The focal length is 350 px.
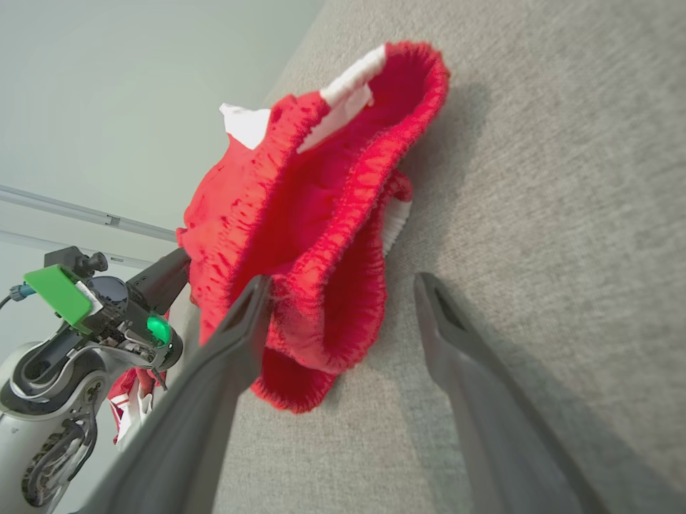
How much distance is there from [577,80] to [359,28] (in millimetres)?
130

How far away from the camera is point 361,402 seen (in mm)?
122

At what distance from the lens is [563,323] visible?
76 millimetres

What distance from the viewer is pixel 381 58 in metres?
0.091

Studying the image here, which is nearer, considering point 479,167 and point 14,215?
point 479,167

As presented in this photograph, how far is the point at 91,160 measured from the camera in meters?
0.785

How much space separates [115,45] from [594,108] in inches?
28.65

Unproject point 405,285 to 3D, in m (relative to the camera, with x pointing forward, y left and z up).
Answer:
(0.114, -0.020, -0.009)

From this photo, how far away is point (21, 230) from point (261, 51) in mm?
782

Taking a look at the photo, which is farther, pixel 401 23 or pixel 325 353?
pixel 401 23

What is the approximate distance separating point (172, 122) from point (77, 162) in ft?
0.935

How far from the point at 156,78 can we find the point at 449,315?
0.732 metres

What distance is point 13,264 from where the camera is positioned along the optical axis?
82.7 cm

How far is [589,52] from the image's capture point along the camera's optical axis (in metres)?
0.080

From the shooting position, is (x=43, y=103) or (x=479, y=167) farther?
(x=43, y=103)

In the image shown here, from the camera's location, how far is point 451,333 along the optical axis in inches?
3.21

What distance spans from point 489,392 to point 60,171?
3.445 ft

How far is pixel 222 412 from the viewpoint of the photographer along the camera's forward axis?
0.069 m

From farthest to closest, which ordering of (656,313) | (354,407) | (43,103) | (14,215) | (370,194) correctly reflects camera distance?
(14,215)
(43,103)
(354,407)
(370,194)
(656,313)

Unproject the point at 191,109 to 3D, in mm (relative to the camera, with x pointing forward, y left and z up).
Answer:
(688, 304, 295)

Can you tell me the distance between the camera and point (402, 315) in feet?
0.369

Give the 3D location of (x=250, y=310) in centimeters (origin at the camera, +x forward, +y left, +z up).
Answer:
(8.8, 2.3, -1.3)

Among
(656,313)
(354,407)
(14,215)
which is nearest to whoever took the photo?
(656,313)
